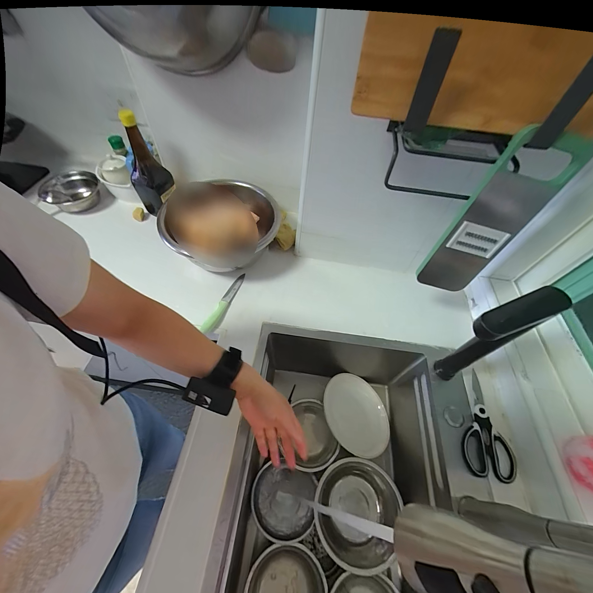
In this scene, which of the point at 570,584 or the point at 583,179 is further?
the point at 583,179

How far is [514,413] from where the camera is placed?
498mm

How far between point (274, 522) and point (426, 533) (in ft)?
1.656

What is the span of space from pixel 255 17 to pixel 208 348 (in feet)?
2.084

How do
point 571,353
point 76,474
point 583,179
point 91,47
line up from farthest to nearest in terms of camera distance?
1. point 91,47
2. point 571,353
3. point 583,179
4. point 76,474

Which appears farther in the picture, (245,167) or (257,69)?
(245,167)

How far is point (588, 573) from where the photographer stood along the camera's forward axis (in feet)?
0.366

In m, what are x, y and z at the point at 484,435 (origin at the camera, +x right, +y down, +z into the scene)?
(0.355, 0.263, 0.484)

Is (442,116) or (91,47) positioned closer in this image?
(442,116)

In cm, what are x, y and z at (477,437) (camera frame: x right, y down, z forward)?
(34.3, 26.8, 48.5)

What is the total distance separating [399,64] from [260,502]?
813 millimetres

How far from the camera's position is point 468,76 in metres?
0.315

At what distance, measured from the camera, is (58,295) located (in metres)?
0.238

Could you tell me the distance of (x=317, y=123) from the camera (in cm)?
54.3

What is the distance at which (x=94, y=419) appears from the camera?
0.310 meters

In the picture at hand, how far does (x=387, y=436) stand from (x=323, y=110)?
729 millimetres

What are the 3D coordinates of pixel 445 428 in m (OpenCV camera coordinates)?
(0.295, 0.262, 0.506)

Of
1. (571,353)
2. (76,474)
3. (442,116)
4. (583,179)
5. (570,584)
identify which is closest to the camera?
(570,584)

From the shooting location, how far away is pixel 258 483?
58.4cm

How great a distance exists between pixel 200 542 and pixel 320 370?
42.4cm

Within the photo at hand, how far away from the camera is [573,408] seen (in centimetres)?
43.6

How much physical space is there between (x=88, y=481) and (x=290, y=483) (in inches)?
17.87

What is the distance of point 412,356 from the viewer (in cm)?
59.0
